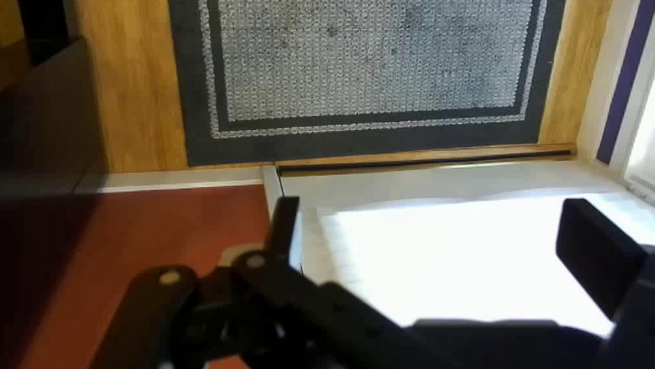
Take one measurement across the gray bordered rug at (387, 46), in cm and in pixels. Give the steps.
Actual span ≈ 114.8 cm
Opposite edges: (175, 46), (552, 46)
Span in pixels = 552 - 175 = 377 px
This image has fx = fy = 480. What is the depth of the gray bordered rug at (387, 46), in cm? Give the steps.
Distance from the camera = focal length × actual span / span in pixels = 480 × 114.8 / 377 = 146.2 cm
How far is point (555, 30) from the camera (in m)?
1.513
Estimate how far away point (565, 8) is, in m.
1.489
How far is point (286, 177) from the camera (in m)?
1.449
